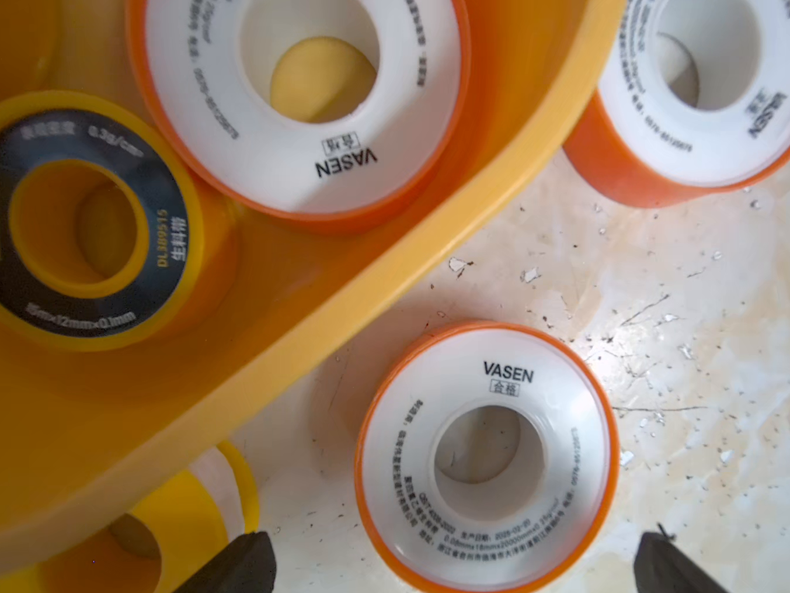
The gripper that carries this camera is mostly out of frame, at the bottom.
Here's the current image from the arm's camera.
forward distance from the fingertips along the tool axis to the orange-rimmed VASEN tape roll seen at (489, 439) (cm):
3.7
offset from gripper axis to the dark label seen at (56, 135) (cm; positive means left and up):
(8.4, 8.7)
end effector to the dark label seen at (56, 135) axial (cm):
3.3
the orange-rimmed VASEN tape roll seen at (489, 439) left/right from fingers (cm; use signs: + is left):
-1.5
